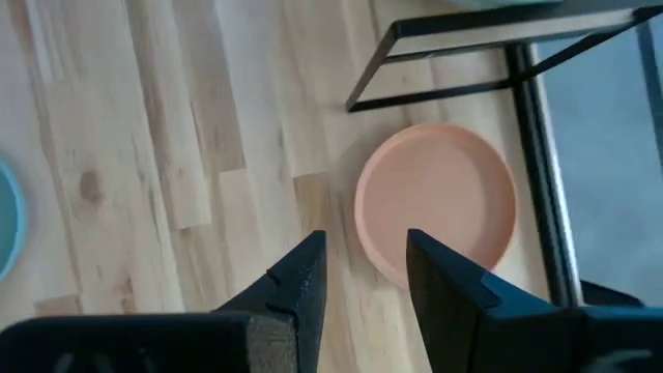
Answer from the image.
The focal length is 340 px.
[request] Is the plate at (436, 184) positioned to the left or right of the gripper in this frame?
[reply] Right.
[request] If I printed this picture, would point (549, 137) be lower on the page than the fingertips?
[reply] No.
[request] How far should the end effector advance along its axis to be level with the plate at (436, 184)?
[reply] 10.4in.
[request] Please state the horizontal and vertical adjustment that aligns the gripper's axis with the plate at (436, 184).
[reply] Right: 4.0in and down: 3.0in.
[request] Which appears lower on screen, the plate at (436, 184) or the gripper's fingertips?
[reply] The gripper's fingertips.
